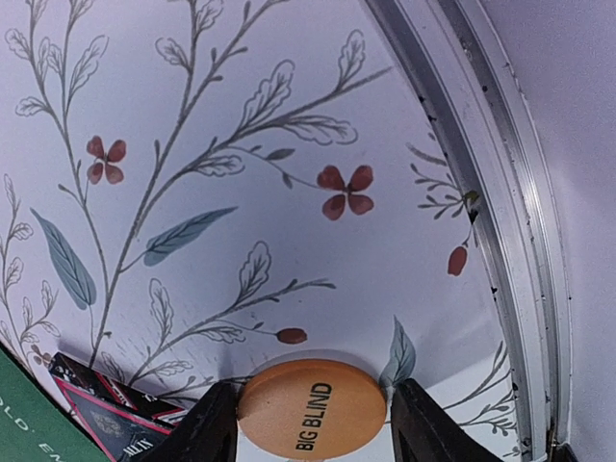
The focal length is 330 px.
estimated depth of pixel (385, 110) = 7 centimetres
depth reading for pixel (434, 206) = 8 centimetres
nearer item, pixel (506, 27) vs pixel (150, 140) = pixel (150, 140)
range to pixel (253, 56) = 7 centimetres
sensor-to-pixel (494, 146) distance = 9 centimetres
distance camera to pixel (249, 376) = 9 centimetres
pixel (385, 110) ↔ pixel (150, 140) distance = 6 centimetres
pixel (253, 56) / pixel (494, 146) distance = 8 centimetres
